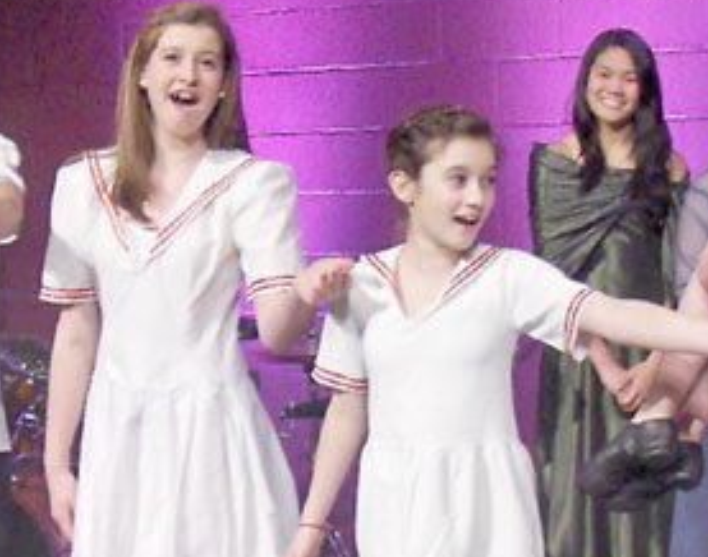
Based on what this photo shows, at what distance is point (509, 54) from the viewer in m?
5.71

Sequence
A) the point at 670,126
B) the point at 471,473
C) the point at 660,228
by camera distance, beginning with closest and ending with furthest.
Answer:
the point at 471,473 < the point at 660,228 < the point at 670,126

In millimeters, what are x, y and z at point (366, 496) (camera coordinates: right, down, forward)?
(18, 301, 2957)

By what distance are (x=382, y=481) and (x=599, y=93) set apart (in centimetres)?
176

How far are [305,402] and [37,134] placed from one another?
54.1 inches

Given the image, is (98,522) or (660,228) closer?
(98,522)

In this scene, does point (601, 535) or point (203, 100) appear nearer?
point (203, 100)

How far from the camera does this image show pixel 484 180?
2946 mm

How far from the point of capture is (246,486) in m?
3.24

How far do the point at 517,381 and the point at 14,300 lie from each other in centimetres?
158

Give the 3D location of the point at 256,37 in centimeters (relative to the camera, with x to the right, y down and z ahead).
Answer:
(-27, -67, 599)

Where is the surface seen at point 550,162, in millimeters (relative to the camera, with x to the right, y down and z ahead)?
(413, -243, 4571)

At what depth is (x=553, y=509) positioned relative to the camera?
4.65m

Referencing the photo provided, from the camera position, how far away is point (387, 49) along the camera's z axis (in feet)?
19.2

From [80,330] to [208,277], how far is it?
0.26 metres

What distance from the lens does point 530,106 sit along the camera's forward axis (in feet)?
18.7

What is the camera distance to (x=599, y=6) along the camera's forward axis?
5601 mm

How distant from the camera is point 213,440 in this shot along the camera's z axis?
322cm

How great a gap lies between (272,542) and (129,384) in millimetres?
323

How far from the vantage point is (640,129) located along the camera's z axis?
4525 mm

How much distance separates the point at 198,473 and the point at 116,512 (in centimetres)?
14

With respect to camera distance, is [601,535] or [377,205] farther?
[377,205]

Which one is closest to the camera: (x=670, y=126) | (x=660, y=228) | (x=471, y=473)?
(x=471, y=473)
